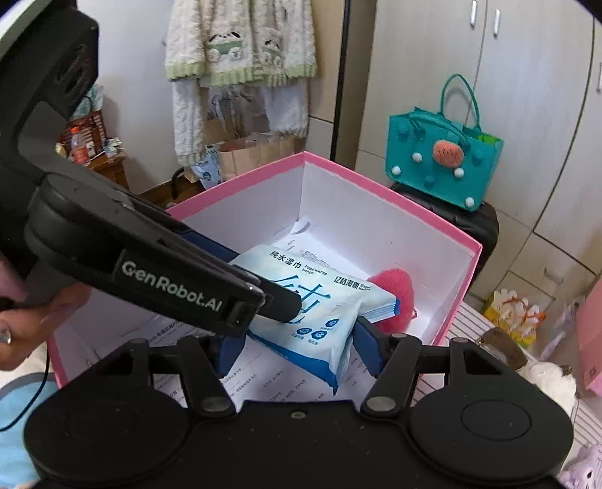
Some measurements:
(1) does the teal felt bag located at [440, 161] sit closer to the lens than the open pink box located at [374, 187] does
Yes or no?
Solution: no
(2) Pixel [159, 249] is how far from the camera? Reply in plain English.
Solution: Relative to the camera, pixel [159, 249] sits at a depth of 7 cm.
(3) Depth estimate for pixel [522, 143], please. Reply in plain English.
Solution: The depth of pixel [522, 143] is 58 cm.
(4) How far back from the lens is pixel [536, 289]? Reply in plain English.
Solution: Looking through the camera, pixel [536, 289] is about 77 cm away.
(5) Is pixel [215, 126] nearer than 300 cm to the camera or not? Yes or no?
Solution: yes
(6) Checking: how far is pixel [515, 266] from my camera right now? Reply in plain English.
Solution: In this image, the depth of pixel [515, 266] is roughly 80 cm.
